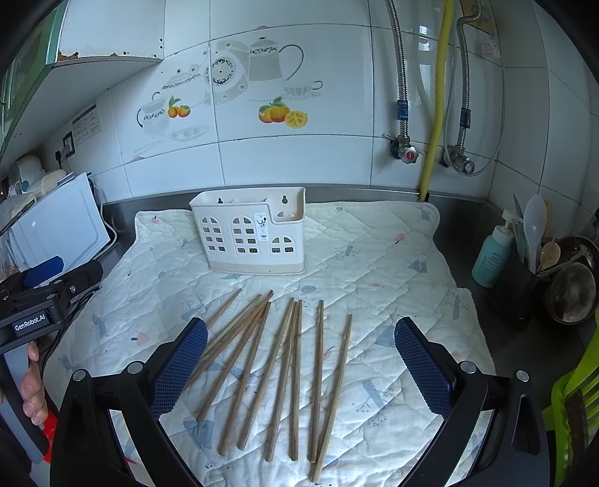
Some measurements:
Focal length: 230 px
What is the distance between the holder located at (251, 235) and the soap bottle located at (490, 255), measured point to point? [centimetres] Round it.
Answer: 45 cm
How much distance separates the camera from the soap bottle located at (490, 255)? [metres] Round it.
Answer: 0.33 m
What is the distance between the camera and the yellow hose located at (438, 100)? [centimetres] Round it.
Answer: 30 cm
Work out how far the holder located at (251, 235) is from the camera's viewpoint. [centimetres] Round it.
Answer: 37 cm
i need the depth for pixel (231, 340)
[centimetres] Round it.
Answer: 30 cm
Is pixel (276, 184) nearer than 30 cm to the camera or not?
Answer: No
